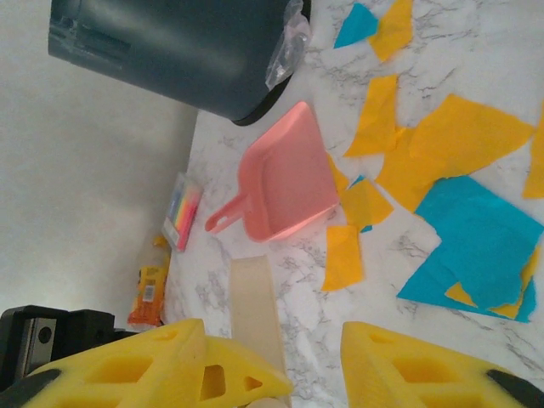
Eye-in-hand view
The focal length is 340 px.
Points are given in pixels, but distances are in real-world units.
How distant is point <406, 359> from point <55, 162>?
I'd say 751 mm.
How much farther off is point <55, 162> than point <273, 175>?
Something like 224 mm.
Say the depth of point <116, 173>.
It's about 719 mm away.
For this image, is point <422, 209> less than 200 mm away from the camera?
no
How far does the camera sit from point <472, 109>?
Somewhere near 233 mm.
I'd like the distance from the camera to point <218, 345>.
It's 124 mm away.
Estimate the distance from the camera to point <406, 359>.
The depth is 70 mm.
